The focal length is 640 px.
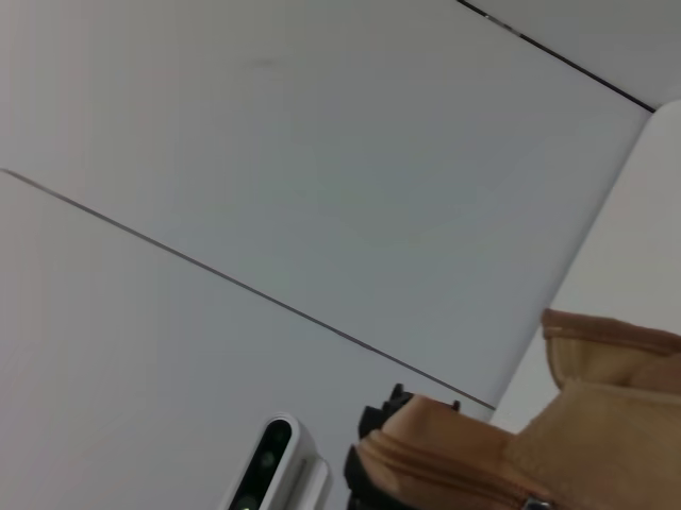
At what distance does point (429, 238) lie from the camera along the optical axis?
2.494ft

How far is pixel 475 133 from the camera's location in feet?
2.461

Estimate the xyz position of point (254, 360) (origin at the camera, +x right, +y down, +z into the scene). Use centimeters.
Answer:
(-10.9, 12.3, 75.7)

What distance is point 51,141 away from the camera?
28.17 inches

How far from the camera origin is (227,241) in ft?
2.433

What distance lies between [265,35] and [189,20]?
83 mm

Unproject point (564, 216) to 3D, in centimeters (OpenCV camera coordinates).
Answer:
(25.6, -4.8, 76.5)

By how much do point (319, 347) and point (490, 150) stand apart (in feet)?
1.005

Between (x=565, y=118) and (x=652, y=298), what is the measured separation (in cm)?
26.6

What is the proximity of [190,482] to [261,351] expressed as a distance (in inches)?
6.91

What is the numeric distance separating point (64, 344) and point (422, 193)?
444 millimetres

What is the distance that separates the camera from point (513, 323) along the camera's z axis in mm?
776

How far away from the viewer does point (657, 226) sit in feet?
2.060

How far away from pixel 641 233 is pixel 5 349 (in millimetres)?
693

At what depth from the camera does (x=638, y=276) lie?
2.011ft

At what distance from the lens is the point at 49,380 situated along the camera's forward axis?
738mm

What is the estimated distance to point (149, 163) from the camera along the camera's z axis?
0.725m

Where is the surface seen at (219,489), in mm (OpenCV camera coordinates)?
(-151, 275, 767)
